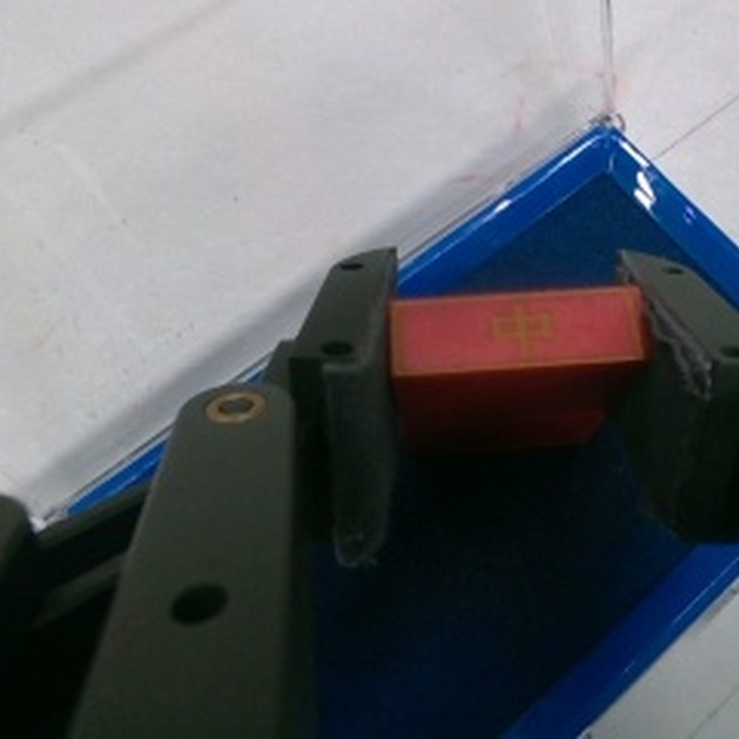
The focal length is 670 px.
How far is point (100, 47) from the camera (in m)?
0.163
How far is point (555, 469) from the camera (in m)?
0.121
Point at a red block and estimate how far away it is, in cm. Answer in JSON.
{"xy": [515, 361], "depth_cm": 7.6}
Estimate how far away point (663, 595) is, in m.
0.114
